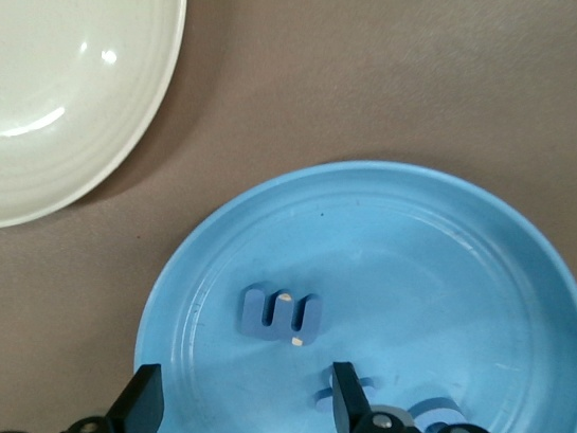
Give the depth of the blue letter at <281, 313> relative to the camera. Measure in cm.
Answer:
Approx. 19.2 centimetres
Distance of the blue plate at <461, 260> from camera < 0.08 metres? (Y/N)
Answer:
N
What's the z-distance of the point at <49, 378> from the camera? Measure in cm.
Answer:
Approx. 20.9 centimetres
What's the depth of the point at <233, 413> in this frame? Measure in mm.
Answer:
Approx. 204 millimetres
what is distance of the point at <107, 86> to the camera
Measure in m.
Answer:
Approx. 0.178 metres
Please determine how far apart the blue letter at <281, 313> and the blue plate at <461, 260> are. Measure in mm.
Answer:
Approx. 86 millimetres
